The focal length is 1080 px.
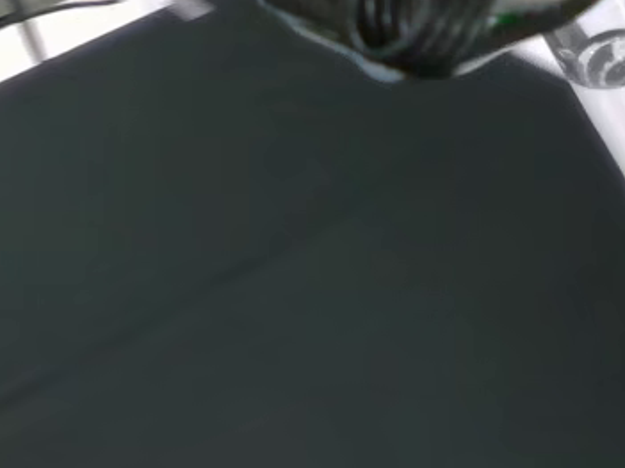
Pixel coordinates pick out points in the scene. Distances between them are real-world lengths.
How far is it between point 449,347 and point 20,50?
2178 millimetres

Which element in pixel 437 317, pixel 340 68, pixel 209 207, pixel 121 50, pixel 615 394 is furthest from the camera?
pixel 121 50

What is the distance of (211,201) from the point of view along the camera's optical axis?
2.236ft

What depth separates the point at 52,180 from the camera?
732 mm

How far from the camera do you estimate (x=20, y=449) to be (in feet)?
1.80

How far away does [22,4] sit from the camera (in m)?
2.13

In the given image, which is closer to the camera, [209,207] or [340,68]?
[209,207]

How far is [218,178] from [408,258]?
0.15 m

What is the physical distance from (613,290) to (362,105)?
0.24 m

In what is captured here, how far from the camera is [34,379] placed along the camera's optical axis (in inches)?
23.10

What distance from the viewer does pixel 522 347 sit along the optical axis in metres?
0.54

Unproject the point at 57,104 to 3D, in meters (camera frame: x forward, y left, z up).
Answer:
(0.809, 0.189, 0.097)

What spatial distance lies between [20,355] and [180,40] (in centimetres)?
33.6

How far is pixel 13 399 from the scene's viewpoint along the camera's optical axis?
57.8 centimetres

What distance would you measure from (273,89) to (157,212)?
0.14 metres

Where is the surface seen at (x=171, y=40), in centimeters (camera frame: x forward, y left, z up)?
(85.4, 11.1, 15.3)

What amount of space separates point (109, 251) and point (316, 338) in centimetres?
16.0

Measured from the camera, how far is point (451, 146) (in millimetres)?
683

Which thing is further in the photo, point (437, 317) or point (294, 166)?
point (294, 166)

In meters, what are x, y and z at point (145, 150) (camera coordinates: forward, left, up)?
(0.741, 0.114, 0.057)

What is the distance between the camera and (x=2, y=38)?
260.7cm

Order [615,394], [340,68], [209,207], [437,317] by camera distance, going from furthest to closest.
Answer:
1. [340,68]
2. [209,207]
3. [437,317]
4. [615,394]

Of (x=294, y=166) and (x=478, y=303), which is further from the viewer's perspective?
(x=294, y=166)
